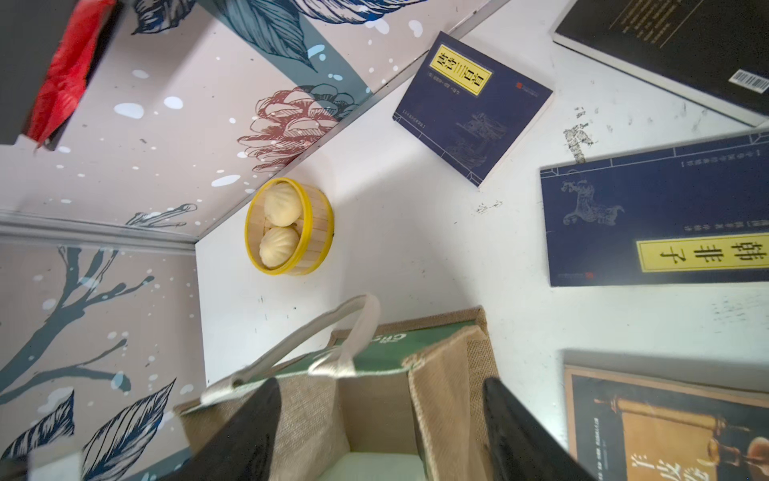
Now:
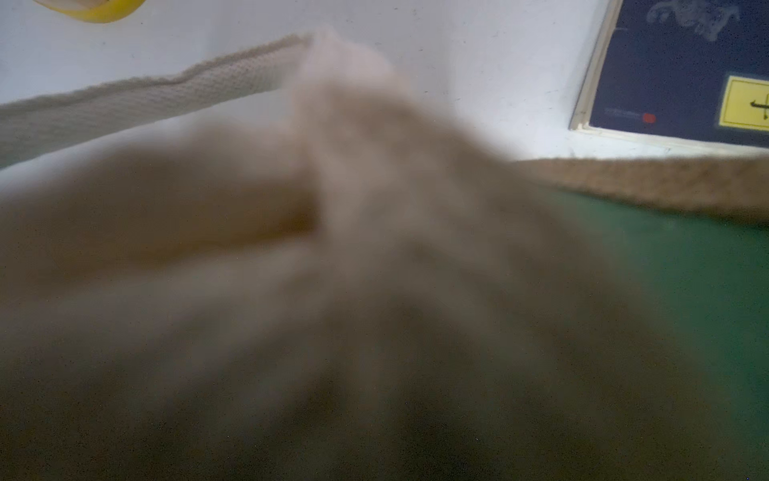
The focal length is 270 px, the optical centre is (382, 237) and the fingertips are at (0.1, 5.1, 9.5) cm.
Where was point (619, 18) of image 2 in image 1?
[546, 226]
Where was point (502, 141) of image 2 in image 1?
[508, 300]
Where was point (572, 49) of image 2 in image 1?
[532, 241]
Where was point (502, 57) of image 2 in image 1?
[492, 254]
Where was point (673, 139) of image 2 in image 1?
[614, 286]
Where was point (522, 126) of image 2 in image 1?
[518, 289]
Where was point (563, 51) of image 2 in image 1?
[526, 243]
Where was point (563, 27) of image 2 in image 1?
[522, 233]
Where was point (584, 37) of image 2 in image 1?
[535, 235]
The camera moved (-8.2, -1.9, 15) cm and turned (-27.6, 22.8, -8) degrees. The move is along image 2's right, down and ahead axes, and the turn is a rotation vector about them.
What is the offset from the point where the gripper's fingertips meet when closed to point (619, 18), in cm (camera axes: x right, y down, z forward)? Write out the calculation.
In image 1: (546, 226)
Lens distortion: small
Corrected for the turn = (546, 226) rotated by (27.6, -22.8, 8) degrees = (441, 110)
Shift in x = 441 - 619 = -178 px
Pixels from centre = 441 - 382 = 59 px
Depth = (focal length · move right - pixels from centre · move ahead) / shift = (270 · (-8.2) - 59 · 15) / (-178) = (-2214 - 885) / (-178) = -3099 / (-178) = 17.4 cm
Right of the camera ≈ 15.4 cm
Down from the camera ≈ -13.2 cm
Offset = (right, down, depth) - fingertips = (15.4, -13.2, 17.4) - (0.1, 5.1, 9.5) = (15.3, -18.3, 7.9) cm
Between the fingers? no
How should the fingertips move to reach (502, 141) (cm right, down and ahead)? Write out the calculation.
In image 1: (508, 300)
Lens distortion: small
Corrected for the turn = (508, 300) rotated by (27.6, -22.8, 8) degrees = (391, 175)
Shift in x = 391 - 502 = -111 px
Pixels from centre = 391 - 382 = 9 px
Depth = (focal length · move right - pixels from centre · move ahead) / shift = (270 · (-8.2) - 9 · 15) / (-111) = (-2214 - 135) / (-111) = -2349 / (-111) = 21.2 cm
Right of the camera ≈ 9.4 cm
Down from the camera ≈ -7.0 cm
Offset = (right, down, depth) - fingertips = (9.4, -7.0, 21.2) - (0.1, 5.1, 9.5) = (9.3, -12.1, 11.7) cm
Between the fingers? no
